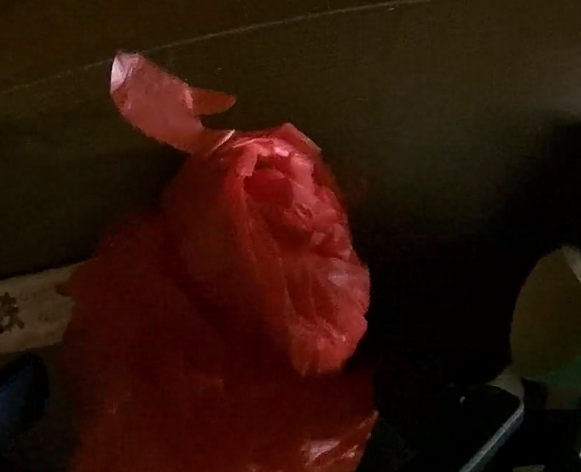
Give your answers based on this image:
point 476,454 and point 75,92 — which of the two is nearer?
point 476,454

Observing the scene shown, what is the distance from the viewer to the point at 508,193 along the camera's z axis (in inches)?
7.11

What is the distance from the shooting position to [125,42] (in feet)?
0.493

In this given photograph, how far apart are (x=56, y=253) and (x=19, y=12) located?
7.7 cm

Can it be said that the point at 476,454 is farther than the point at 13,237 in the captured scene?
No

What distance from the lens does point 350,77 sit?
0.164 m

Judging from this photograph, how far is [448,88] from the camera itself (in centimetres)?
17.0

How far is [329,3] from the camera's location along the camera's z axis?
159mm

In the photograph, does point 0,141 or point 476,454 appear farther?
point 0,141

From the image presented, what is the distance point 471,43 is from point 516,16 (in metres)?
0.023

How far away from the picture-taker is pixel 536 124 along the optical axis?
7.00 inches

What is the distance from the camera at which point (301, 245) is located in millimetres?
129

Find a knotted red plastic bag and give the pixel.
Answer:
(240,284)

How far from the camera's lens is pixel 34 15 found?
0.469ft

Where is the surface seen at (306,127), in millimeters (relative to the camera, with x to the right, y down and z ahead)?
(5, -33, 165)

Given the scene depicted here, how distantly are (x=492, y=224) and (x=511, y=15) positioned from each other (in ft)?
0.241

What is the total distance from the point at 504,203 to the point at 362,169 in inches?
2.16

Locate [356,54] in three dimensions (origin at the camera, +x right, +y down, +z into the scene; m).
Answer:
(0.021, -0.056, 0.163)
